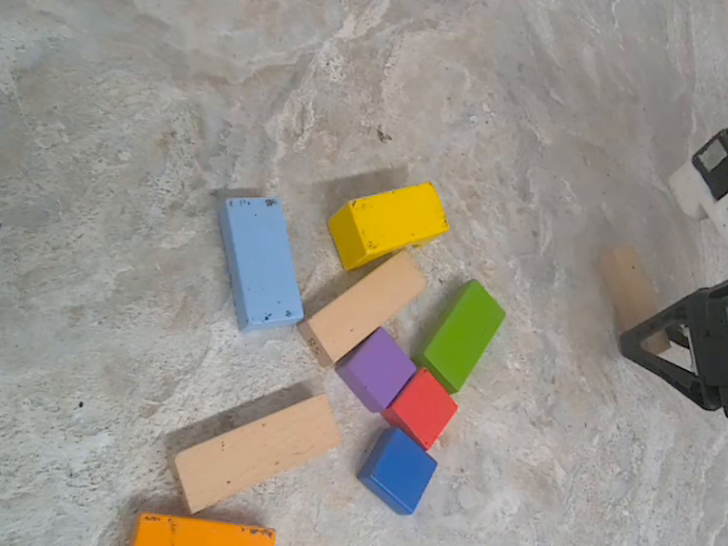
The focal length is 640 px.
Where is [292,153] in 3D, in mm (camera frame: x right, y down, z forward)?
(-38, -61, 362)

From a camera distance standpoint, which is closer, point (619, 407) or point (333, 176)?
point (333, 176)

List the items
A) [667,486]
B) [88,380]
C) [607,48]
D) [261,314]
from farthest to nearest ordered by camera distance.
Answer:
[607,48]
[667,486]
[261,314]
[88,380]

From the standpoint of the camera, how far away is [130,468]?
28.1 centimetres

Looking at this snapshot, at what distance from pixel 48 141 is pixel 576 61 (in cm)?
38.5

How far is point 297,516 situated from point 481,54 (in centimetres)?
31.7

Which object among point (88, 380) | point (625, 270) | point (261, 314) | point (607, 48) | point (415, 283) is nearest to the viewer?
point (88, 380)

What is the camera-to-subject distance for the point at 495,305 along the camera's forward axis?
377mm

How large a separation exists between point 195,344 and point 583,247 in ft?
0.915

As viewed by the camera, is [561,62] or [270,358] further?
[561,62]

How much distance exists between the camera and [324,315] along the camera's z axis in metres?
0.326

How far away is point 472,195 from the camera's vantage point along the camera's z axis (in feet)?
1.358

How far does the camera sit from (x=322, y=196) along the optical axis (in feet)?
1.191

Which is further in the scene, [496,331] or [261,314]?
[496,331]

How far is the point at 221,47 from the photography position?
1.187 ft

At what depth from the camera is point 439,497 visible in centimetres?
34.1

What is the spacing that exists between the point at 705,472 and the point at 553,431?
0.476ft

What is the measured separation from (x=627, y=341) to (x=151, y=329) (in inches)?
11.81

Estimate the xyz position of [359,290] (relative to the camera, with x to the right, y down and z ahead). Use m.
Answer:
(-0.001, 0.010, 0.340)

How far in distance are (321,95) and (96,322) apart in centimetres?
17.5

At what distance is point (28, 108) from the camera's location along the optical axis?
1.007 feet

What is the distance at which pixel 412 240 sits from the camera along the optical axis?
0.348m

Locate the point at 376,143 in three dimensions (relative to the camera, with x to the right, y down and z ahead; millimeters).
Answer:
(9, -72, 390)
